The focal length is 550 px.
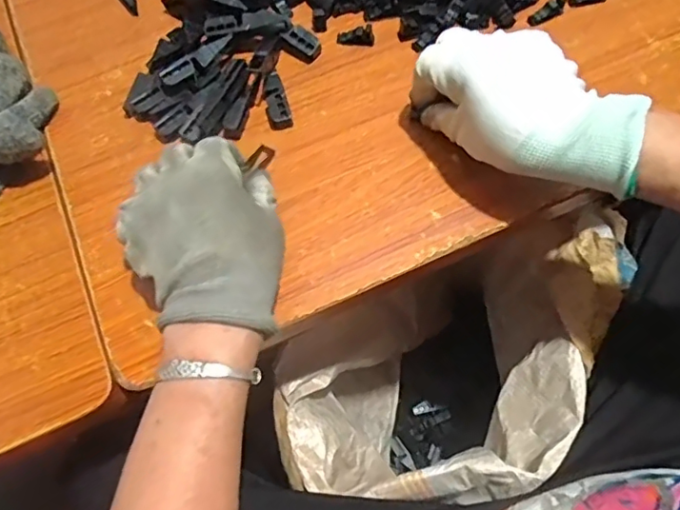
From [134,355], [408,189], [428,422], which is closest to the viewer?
[134,355]

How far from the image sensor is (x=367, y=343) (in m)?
0.607

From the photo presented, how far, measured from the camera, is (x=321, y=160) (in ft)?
1.362

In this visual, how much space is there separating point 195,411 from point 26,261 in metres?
0.196

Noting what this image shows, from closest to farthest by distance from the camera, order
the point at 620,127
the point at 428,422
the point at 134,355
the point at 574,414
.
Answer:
the point at 620,127 → the point at 134,355 → the point at 574,414 → the point at 428,422

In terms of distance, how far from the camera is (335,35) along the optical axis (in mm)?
456

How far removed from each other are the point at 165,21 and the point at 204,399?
13.15 inches

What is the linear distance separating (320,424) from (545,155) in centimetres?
30.5

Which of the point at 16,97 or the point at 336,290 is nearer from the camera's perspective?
the point at 336,290

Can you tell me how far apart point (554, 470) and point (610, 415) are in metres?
0.069

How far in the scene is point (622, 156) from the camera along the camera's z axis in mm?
302

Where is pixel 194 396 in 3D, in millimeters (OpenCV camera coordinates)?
(-77, 75, 293)

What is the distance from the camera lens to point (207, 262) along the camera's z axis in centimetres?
31.3

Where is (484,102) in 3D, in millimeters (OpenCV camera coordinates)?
(87, -92, 333)

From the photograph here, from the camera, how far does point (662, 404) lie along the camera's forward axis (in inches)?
17.30

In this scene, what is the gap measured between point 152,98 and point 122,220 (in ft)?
0.414

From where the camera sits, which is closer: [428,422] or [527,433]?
[527,433]

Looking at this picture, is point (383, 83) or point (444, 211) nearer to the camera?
point (444, 211)

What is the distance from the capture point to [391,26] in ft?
1.495

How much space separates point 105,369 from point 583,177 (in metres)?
0.321

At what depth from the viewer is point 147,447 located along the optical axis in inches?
11.41

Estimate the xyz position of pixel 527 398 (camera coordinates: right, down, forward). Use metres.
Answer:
(0.166, 0.127, 0.491)

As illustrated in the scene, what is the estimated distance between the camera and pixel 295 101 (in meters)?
0.435
